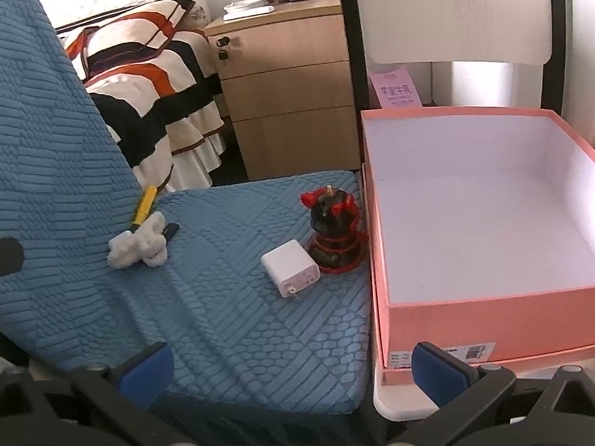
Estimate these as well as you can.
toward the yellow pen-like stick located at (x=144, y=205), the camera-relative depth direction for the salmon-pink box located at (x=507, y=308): farther
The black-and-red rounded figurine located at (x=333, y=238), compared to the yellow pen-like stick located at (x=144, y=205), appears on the right side in the image.
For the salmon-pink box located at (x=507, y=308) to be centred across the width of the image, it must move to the left.
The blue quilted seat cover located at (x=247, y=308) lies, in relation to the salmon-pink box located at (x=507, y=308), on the left side of it in the image.
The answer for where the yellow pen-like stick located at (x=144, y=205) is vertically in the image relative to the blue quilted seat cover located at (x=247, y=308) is up.
